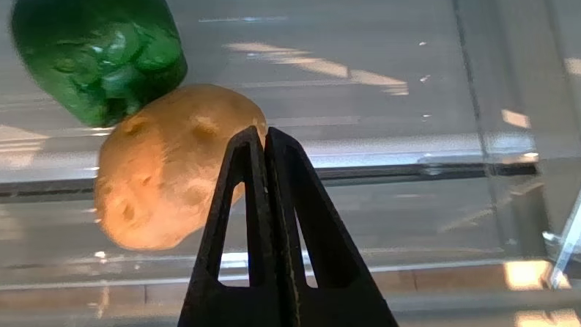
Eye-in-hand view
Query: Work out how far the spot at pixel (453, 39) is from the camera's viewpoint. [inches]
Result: 12.0in
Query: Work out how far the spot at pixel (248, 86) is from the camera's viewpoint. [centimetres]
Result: 28.9cm
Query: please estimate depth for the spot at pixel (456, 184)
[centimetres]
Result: 32.5cm
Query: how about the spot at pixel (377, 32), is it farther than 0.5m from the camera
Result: no
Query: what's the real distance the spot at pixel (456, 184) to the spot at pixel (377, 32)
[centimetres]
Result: 11.0cm
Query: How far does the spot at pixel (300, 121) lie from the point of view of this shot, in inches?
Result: 11.5in
